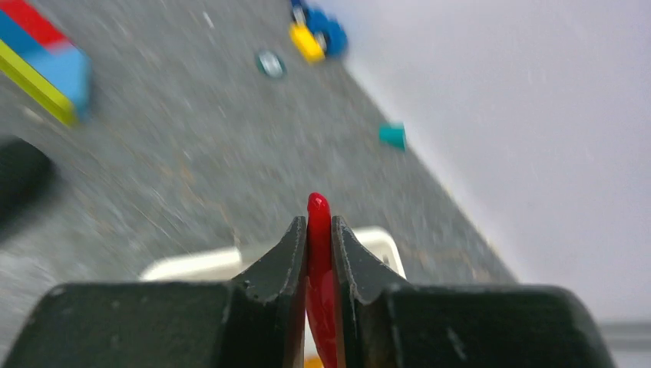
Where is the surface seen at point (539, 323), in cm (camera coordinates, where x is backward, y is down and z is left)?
(-3.1, 1.3, -2.0)

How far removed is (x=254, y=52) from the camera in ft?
1.41

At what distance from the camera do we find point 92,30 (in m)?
0.34

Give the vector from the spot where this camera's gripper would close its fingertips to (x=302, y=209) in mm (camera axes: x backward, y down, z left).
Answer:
(-223, 11, 22)

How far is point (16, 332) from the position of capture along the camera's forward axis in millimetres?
228

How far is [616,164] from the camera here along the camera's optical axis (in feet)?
1.22

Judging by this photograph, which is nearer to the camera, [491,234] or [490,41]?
[490,41]

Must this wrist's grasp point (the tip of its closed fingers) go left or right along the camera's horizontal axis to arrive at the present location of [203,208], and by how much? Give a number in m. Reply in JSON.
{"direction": "left", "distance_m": 0.115}

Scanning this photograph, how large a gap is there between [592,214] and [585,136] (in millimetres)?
106

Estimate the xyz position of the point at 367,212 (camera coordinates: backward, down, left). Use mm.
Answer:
(-413, 34, -54)

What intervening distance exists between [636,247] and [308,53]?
483 millimetres

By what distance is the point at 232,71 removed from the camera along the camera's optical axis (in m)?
0.40

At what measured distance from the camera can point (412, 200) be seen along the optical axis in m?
0.46

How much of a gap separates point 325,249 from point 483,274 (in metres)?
0.42

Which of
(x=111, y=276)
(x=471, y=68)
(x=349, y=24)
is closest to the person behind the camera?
(x=111, y=276)

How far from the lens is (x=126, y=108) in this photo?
1.060 feet

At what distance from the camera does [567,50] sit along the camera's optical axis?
34.8 centimetres

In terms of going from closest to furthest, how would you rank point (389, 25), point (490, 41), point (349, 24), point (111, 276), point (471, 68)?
point (111, 276) < point (490, 41) < point (471, 68) < point (389, 25) < point (349, 24)

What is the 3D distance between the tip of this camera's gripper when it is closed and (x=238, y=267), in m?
0.11

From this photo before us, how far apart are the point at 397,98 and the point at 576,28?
0.22 meters

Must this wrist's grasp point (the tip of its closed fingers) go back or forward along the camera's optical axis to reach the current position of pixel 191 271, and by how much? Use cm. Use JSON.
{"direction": "forward", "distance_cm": 6.9}

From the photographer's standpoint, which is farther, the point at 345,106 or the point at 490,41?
the point at 345,106

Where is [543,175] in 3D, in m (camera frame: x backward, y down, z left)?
(-0.426, -0.013, -0.283)

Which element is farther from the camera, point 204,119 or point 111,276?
point 204,119

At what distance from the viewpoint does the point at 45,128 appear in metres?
0.28

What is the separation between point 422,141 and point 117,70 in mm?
403

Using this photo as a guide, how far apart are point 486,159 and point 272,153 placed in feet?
0.98
